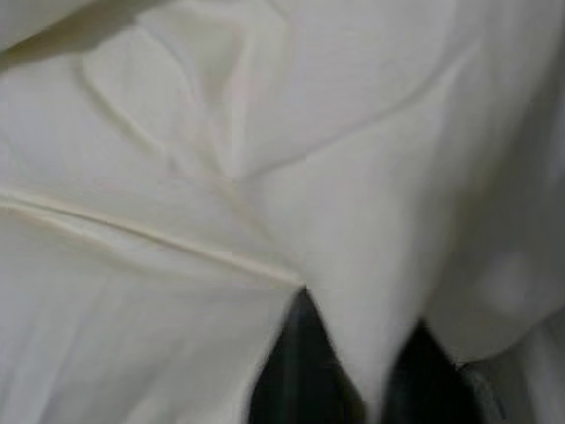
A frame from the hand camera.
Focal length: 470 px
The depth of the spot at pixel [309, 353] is 6.6 centimetres.
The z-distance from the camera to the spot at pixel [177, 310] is 11.4 centimetres.
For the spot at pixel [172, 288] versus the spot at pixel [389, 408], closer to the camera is the spot at pixel [389, 408].
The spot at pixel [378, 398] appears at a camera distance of 6.8 centimetres.
